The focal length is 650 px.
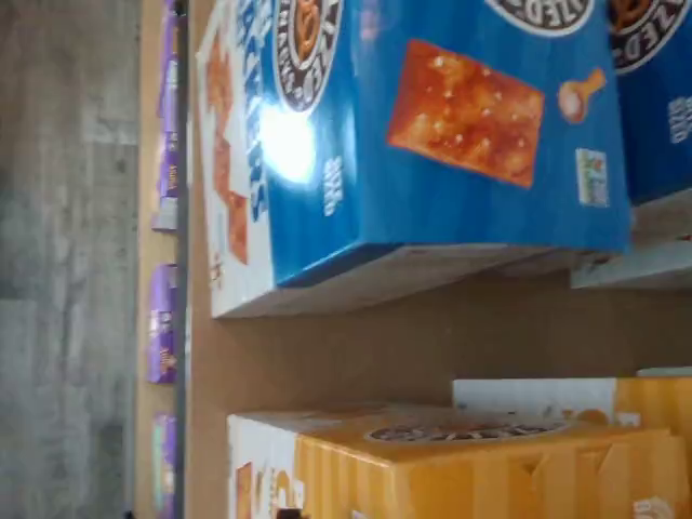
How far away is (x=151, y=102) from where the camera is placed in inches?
39.43

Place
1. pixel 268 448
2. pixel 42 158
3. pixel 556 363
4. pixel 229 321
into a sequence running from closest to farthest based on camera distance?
pixel 268 448 → pixel 229 321 → pixel 556 363 → pixel 42 158

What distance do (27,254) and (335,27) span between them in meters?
0.94

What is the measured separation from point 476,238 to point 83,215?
3.203 feet

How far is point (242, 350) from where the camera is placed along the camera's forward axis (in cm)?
33.2

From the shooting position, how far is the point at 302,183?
0.18 metres

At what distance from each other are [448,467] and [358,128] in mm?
73

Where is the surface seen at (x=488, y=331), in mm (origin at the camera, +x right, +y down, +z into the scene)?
(78, 35, 383)

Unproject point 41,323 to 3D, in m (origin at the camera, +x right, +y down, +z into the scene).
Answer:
(-0.459, 0.077, 0.961)

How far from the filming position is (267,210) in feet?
0.69

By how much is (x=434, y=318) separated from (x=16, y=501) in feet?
2.65

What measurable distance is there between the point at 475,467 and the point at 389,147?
6.9 centimetres

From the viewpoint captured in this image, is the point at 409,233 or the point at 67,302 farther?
the point at 67,302

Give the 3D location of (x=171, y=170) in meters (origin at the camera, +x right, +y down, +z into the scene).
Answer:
(-0.222, -0.122, 0.791)

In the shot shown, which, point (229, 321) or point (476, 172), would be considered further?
point (229, 321)

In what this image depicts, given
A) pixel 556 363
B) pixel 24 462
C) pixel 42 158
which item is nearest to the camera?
pixel 556 363

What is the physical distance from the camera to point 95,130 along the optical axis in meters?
1.03

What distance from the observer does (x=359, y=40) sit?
14.1 centimetres

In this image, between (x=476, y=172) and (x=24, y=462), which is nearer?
(x=476, y=172)

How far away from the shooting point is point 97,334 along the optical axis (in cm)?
98.5

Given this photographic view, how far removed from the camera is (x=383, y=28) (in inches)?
5.56

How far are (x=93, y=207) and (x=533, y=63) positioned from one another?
0.97 metres

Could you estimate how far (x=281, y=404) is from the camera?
335 mm
